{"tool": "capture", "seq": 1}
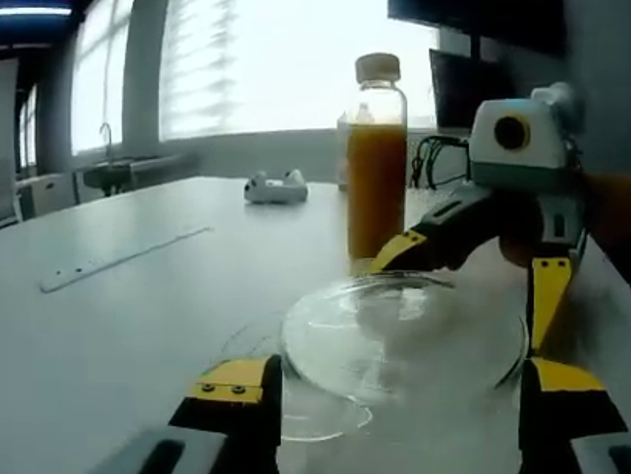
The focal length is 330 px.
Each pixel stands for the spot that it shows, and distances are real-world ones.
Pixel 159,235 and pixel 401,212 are 38.0 cm apart.
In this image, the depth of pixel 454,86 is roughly 78.7 cm.
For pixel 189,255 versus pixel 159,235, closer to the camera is pixel 189,255.
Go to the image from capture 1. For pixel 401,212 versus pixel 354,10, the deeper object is pixel 354,10.
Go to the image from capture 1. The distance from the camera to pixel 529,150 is 17.7 cm.
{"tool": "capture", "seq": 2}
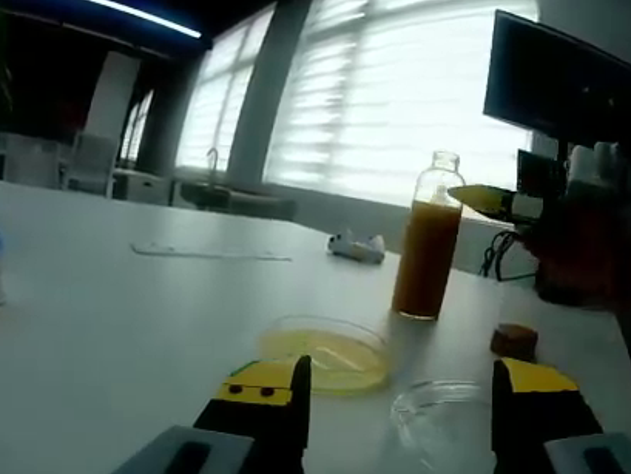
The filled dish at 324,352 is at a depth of 25.8 cm.
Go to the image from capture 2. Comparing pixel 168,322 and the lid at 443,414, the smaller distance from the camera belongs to the lid at 443,414.
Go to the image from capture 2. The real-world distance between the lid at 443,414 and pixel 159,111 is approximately 568.9 cm.
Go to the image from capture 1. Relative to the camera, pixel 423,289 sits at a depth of 17.0 cm.
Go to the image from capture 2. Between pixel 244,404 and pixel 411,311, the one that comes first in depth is pixel 244,404.
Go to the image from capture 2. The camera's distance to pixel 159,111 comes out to 470.1 cm.
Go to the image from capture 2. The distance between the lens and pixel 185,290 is 36.3 cm.
